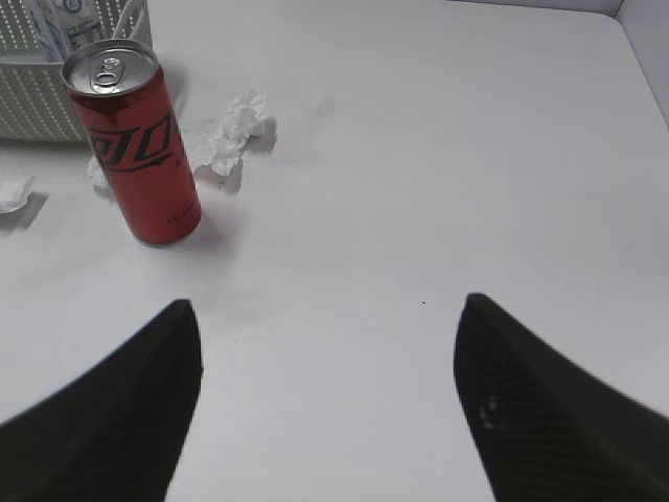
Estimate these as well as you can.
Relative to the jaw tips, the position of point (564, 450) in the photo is lower.
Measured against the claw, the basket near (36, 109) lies left.
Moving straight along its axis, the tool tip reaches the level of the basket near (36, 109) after 0.314 m.
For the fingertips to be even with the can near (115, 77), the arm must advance 0.200 m.
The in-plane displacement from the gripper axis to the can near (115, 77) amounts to 0.116 m to the left and 0.032 m up.
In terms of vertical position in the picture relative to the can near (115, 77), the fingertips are further down.
